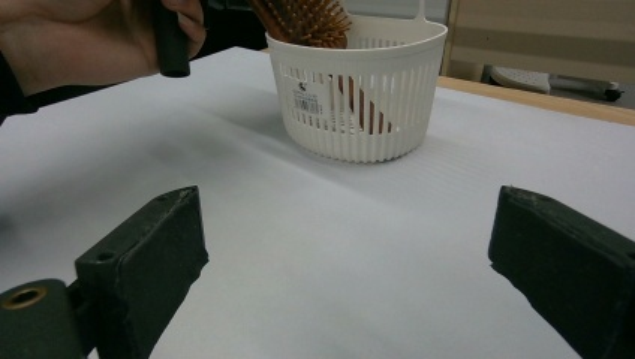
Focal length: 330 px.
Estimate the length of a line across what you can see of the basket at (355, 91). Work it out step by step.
Real span ≈ 14.1 cm
Opposite edges: (280, 105), (438, 72)
Apparent span = √((438 - 280)² + (105 - 72)²) = 161 px
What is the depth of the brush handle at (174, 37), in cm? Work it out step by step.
Real span ≈ 2.3 cm
Opposite edges: (156, 40), (186, 36)
Apparent span = √((186 - 156)² + (40 - 36)²) = 30 px
Depth = focal length · real span / apparent span = 330 · 2.3 / 30 = 25.3 cm
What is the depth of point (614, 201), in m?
0.232
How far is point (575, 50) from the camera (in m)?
1.127
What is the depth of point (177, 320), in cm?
18.0
